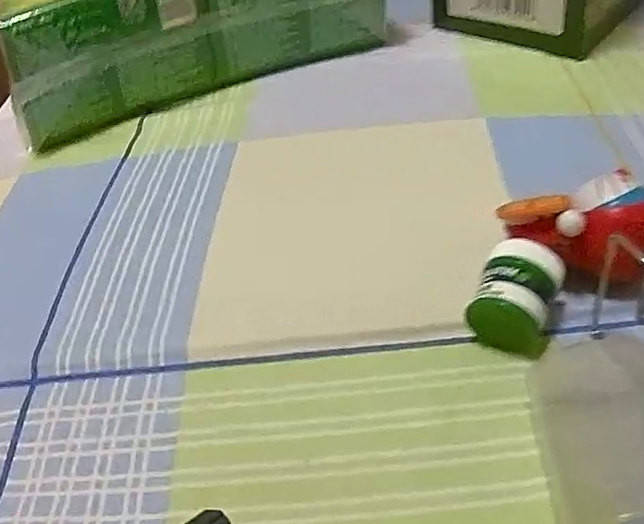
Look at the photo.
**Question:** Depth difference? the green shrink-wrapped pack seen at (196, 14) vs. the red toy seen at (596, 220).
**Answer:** The green shrink-wrapped pack seen at (196, 14) sits 16.4 cm further back.

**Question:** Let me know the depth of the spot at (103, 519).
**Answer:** About 21.2 cm.

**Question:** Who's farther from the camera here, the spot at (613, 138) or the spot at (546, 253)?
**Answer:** the spot at (613, 138)

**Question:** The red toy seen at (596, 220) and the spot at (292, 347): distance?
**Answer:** roughly 12.9 cm

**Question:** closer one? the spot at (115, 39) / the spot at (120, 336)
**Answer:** The nearer one is the spot at (120, 336).

